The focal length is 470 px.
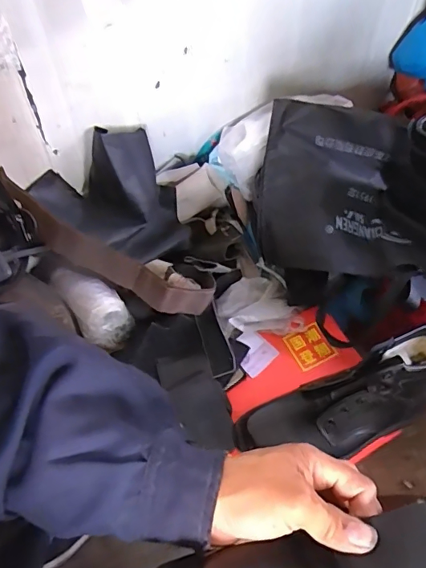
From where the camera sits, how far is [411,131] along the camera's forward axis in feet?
1.924

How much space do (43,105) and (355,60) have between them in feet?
1.796

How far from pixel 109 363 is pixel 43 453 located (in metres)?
0.072

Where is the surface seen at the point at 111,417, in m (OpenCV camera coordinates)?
(-0.068, 0.090, 0.320)

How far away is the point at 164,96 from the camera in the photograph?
0.744m

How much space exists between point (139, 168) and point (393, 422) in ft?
1.671

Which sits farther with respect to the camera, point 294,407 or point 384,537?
point 294,407

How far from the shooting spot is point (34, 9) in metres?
0.550

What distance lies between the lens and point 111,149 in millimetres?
699

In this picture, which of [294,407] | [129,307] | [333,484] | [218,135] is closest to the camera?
[333,484]

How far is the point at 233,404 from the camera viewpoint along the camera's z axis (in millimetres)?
674

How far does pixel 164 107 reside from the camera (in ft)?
2.490

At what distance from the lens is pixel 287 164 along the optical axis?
694 millimetres

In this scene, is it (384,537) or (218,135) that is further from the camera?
(218,135)

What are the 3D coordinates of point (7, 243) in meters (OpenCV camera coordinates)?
(-0.281, -0.056, 0.647)

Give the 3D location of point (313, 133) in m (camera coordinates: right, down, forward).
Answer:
(0.150, -0.225, 0.689)

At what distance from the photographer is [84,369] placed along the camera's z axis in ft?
1.063

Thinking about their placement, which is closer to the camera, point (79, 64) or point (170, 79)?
point (79, 64)

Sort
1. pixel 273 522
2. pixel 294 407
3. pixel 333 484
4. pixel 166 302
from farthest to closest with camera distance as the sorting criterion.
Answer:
pixel 166 302 > pixel 294 407 > pixel 333 484 > pixel 273 522

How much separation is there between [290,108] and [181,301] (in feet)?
1.078

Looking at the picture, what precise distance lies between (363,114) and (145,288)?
1.345ft

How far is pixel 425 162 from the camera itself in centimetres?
58.9

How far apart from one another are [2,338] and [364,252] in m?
0.502
